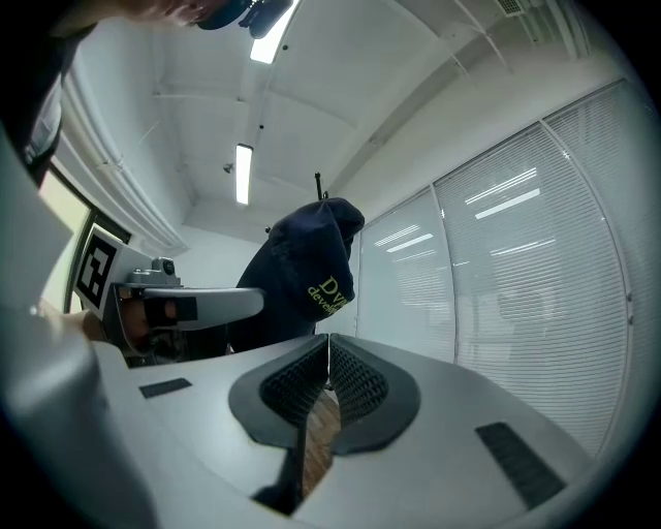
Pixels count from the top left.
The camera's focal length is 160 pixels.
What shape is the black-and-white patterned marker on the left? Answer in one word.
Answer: Square
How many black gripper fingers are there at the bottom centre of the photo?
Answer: There are two black gripper fingers.
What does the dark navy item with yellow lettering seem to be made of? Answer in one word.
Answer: Fabric
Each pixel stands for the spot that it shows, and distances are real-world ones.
Straight-line distance, the point at (x=375, y=155) to the point at (x=225, y=276)?
Answer: The distance is about 3.70 meters.
How far is the point at (x=301, y=151) located from the spot at (x=305, y=278)?
Answer: About 2.70 meters, straight-line.
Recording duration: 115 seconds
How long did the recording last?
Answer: 115 seconds
